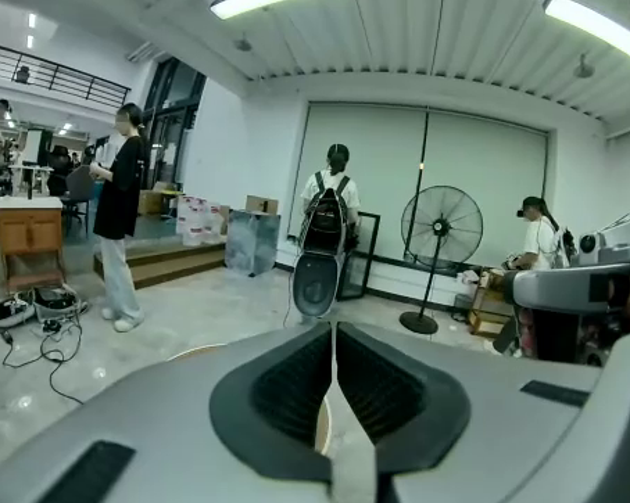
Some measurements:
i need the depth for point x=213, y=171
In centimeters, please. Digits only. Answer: 337.4
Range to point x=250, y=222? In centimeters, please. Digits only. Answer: 252.5
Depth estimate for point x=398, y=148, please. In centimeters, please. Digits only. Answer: 237.8
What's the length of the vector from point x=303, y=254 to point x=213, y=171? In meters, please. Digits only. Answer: 2.912
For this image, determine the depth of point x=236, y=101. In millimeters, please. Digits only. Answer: 2974
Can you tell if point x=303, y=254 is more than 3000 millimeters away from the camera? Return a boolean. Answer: false
